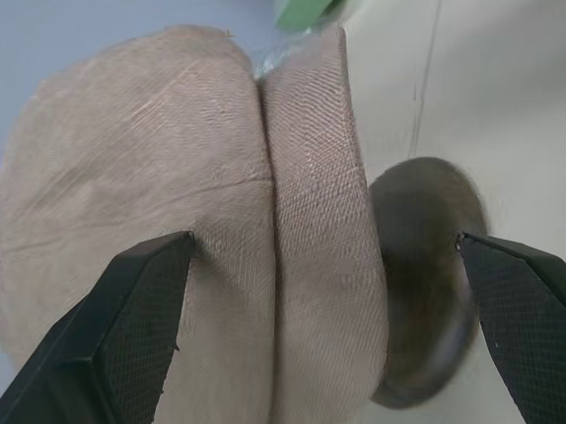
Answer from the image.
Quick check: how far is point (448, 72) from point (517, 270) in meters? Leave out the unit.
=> 0.206
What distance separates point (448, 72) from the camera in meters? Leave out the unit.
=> 0.247
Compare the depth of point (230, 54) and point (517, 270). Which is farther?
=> point (230, 54)
